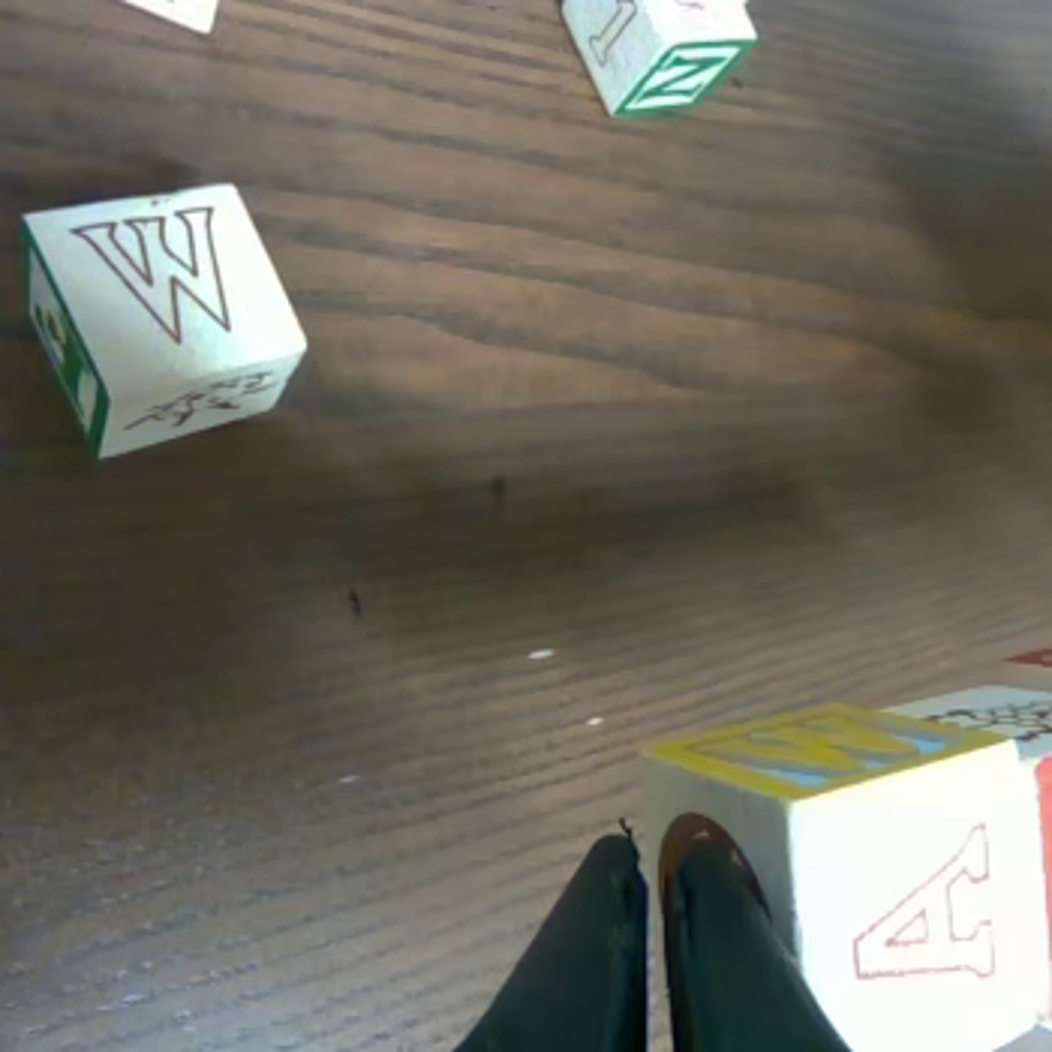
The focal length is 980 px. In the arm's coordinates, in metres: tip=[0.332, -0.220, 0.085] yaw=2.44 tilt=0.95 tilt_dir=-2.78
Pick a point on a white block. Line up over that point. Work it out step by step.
White block: pixel (157, 299)
Where the gripper would land: (652, 889)
Offset right in the picture ≈ -0.049 m
Offset up in the picture ≈ 0.081 m
Picture right, in the arm's axes = (cos(yaw), sin(yaw)) = (cos(2.44), sin(2.44)) = (-0.764, 0.645)
Picture up, in the arm's axes = (-sin(yaw), cos(yaw)) = (-0.645, -0.764)
Move = offset right · picture right + offset up · picture up = -0.049 · (-0.764, 0.645) + 0.081 · (-0.645, -0.764) = (-0.015, -0.093) m
Target = tip + move = (0.332, -0.220) + (-0.015, -0.093) = (0.317, -0.313) m
Distance to move = √((-0.015)² + (-0.093)²) = 0.094 m
Lined up before the move (within 0.02 m)? 0.094 ≥ 0.02, so no
